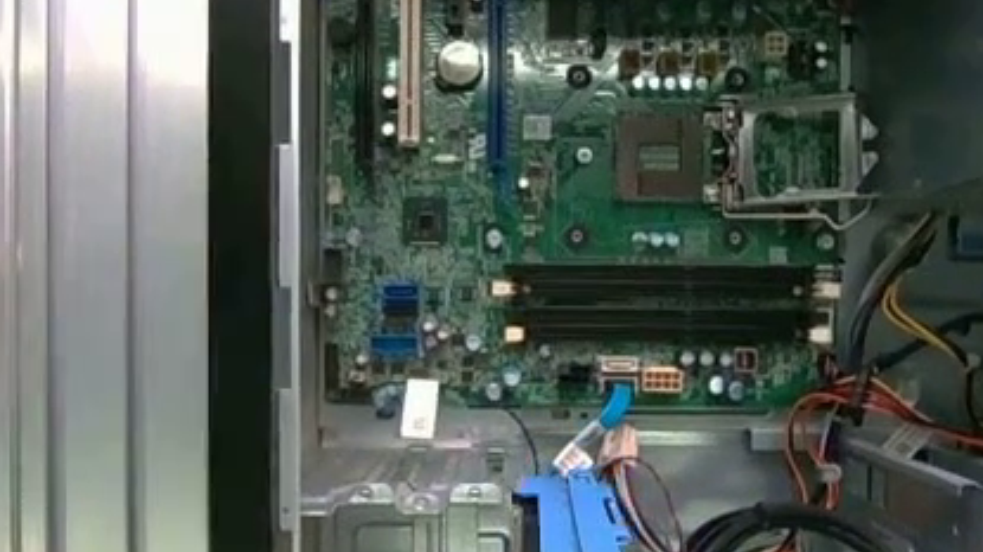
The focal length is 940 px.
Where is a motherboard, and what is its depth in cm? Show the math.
Position in the image: (593, 145)
Edge pixels: (323, 144), (861, 156)
Apparent size = √((861 − 323)² + (156 − 144)²) = 538 px
True size ≈ 24.8 cm
Depth = focal length × true size ÷ apparent size = 940 × 24.8 ÷ 538 = 43.3 cm
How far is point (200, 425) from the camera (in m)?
0.46
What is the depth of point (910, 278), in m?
0.46
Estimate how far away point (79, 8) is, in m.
0.45
